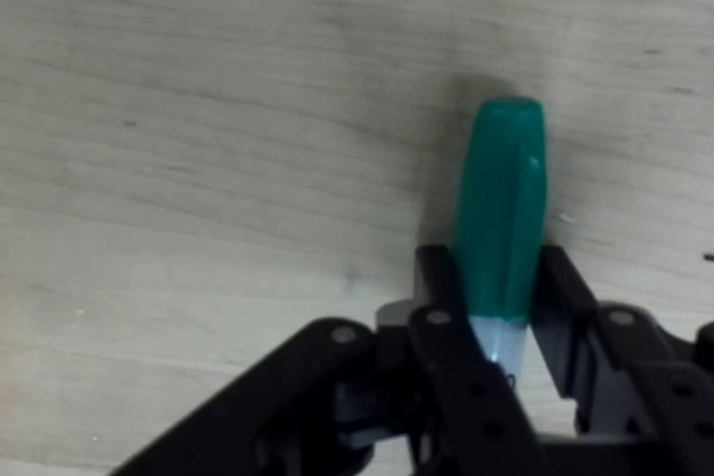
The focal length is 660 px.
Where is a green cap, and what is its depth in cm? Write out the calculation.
Location: (504, 196)
Edges: (487, 316), (516, 97)
Size in pixels = √((516 − 487)² + (316 − 97)²) = 221 px
Physical size ≈ 5.1 cm
Depth = focal length × physical size ÷ size in pixels = 660 × 5.1 ÷ 221 = 15.2 cm
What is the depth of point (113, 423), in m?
0.196
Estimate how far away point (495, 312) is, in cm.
15.7
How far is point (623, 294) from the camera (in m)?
0.177
